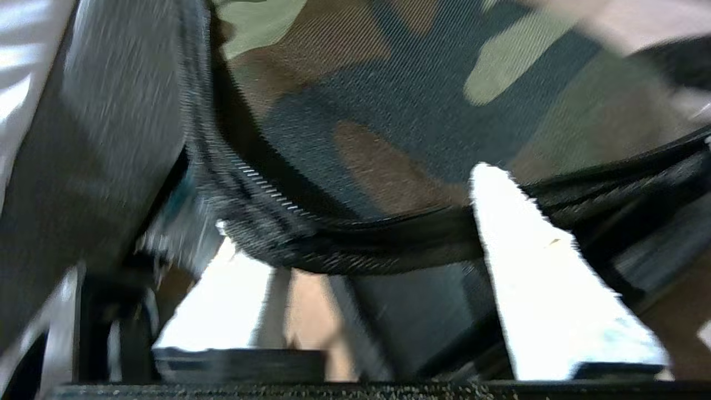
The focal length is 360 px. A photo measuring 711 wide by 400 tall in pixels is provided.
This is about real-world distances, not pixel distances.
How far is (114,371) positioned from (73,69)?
45.4 cm

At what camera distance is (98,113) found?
0.577 meters

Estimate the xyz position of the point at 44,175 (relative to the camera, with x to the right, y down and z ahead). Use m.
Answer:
(-0.527, -0.044, 0.595)

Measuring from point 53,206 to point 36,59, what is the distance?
262 millimetres

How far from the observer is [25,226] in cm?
62.8

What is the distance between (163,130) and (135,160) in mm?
78

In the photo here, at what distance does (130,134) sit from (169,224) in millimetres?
200

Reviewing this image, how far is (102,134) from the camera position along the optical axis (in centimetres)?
60.0

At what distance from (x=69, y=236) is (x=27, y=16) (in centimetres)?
39.0

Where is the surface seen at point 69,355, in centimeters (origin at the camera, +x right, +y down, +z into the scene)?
(-25.6, 13.7, 31.4)

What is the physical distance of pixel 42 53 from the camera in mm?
501

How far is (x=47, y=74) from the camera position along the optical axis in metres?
0.517

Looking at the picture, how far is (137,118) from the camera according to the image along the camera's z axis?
611 millimetres

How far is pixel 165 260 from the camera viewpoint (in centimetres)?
76.4

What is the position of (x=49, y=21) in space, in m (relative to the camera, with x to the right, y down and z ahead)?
(-0.423, -0.247, 0.486)

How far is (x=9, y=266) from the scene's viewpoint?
2.154ft

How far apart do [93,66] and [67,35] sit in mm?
48

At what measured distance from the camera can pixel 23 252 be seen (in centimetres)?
65.2

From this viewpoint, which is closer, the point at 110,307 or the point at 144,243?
the point at 110,307
